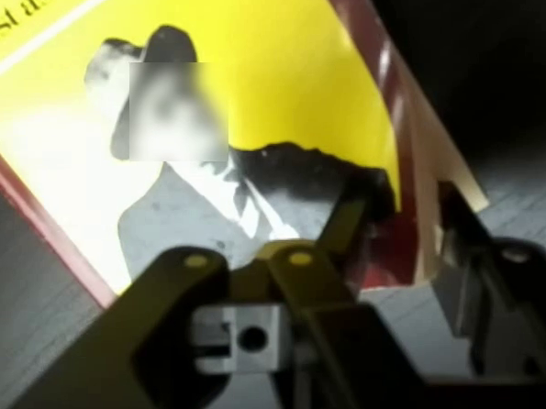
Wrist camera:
Prompt: Between point (10, 124) and point (53, 388), which is further from where the shot was taken? Return JSON.
Response: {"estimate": "point (10, 124)"}

Prompt: Which of point (382, 160) and point (73, 294) is at the greater distance from the camera? Return JSON.
Response: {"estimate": "point (73, 294)"}

Prompt: If I drew a straight line from point (433, 195) to point (10, 124), how long would it be, in cm? Return JSON.
Response: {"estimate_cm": 11.3}

Prompt: Between point (382, 160) and point (73, 294), what's the distance, in cm? Return JSON.
Response: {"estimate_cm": 10.6}

Prompt: Say the depth of point (433, 195). I need it in cm. Return JSON.
Response: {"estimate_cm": 16.3}

Prompt: From the camera, how far is point (468, 40), in cm? Return JSON.
Response: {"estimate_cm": 15.9}

Prompt: Need depth of point (388, 89) from the camera. I need it in cm. Return JSON.
Response: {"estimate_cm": 16.0}

